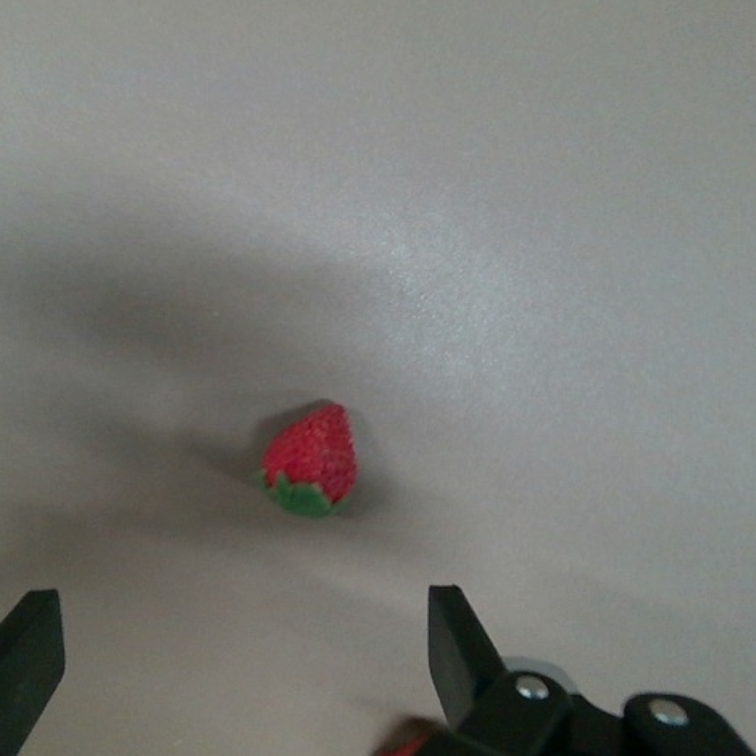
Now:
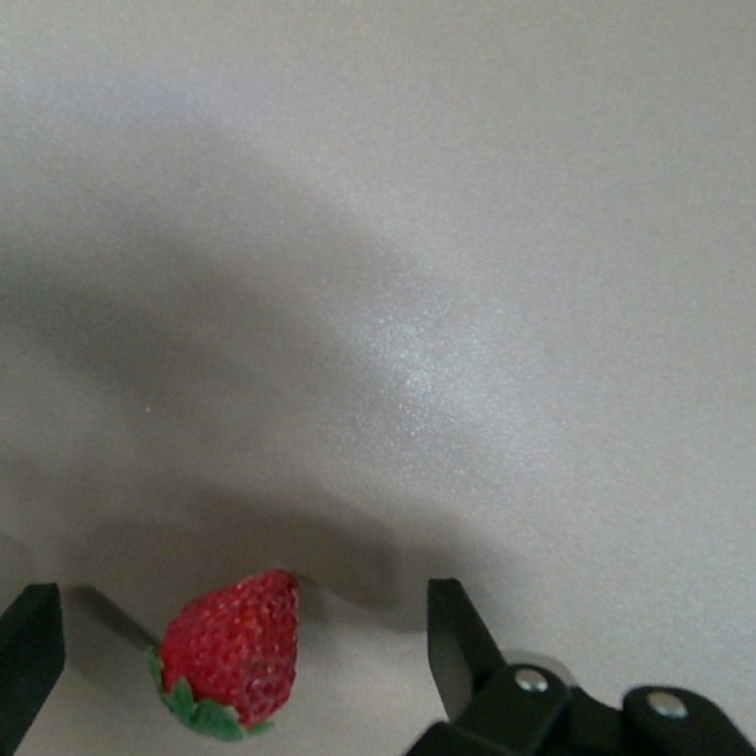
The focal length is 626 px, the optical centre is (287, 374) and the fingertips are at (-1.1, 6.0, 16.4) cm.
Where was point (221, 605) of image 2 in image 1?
[296, 426]
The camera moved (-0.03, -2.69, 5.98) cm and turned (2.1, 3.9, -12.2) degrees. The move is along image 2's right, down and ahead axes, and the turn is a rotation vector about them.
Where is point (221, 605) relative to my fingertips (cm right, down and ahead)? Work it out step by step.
Match in image 1: (296, 426)
Lens distortion: small
Corrected for the turn = (296, 426) rotated by (-2.1, -3.9, 12.2) degrees = (240, 445)
Parallax in y = 445 - 605 = -160 px
Pixels from centre = 445 - 374 = 71 px
Depth = (focal length * move down - pixels from centre * move ahead) / parallax = (626 * (-2.69) - 71 * 5.98) / (-160) = (-1683.94 - 424.58) / (-160) = -2108.52 / (-160) = 13.2 cm
Right of the camera = (x - centre x) * depth / focal length = (221 - 287) * 13.2 / 626 = -1.4 cm
Down from the camera = (y - centre y) * depth / focal length = (605 - 374) * 13.2 / 626 = 4.9 cm
From the fingertips = (right, down, depth) - fingertips = (-1.4, 4.9, 13.2) - (-1.1, 6.0, 16.4) = (-0.3, -1.1, -3.2) cm
Between the fingers? maybe
